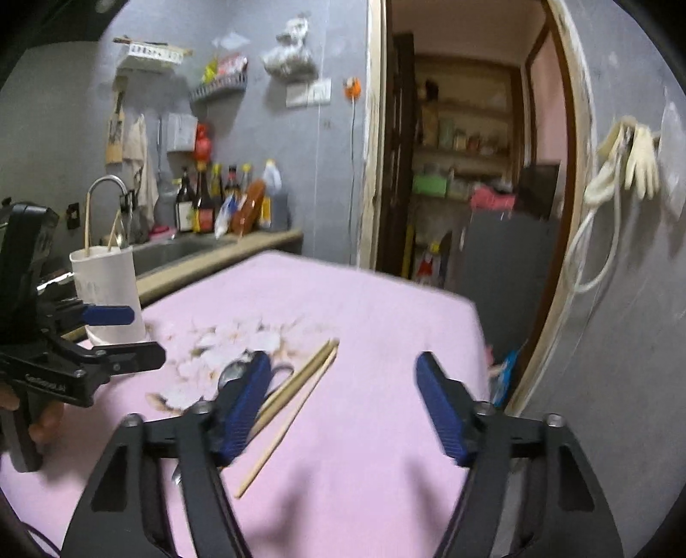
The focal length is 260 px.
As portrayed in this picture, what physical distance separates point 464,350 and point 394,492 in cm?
20.9

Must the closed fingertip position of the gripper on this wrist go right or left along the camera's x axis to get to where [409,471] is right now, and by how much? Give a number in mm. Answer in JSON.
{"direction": "right", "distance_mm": 49}

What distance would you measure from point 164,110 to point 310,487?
1219mm

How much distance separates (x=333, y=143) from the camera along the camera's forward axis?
77.0cm

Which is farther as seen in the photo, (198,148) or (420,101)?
(420,101)

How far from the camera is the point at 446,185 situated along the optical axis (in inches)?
67.18

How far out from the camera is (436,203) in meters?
1.85

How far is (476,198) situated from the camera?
153.7 centimetres

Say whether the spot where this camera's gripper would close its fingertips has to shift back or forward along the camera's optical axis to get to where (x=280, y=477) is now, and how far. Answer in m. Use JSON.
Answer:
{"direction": "forward", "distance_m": 0.019}

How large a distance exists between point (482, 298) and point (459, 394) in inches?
47.35

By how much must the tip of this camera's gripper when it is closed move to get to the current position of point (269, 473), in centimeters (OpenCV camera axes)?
(-5.2, 9.8, 2.0)

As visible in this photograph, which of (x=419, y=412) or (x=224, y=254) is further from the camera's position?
(x=224, y=254)

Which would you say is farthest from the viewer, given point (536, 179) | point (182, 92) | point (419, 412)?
point (536, 179)

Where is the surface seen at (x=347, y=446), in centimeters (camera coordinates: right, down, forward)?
(0.6, 12.3, 17.7)

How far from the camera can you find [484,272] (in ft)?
3.49

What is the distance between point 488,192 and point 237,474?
6.187 feet

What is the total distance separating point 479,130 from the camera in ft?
5.07

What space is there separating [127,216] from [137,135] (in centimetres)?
30.3

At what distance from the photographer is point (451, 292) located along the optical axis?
1318 millimetres

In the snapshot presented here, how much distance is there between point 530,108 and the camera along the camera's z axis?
1.16 metres

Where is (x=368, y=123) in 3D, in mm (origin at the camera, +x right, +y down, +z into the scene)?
(91, -511, 715)

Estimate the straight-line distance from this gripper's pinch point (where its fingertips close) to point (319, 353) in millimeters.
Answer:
165

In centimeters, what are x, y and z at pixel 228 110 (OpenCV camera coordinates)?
(-47.2, -74.1, 85.9)

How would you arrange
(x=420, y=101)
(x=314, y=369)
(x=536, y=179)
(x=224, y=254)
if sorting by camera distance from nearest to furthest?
(x=314, y=369) < (x=224, y=254) < (x=536, y=179) < (x=420, y=101)

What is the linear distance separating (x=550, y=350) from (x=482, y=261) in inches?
19.80

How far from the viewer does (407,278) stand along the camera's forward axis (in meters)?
1.86

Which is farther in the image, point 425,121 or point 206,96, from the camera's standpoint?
point 425,121
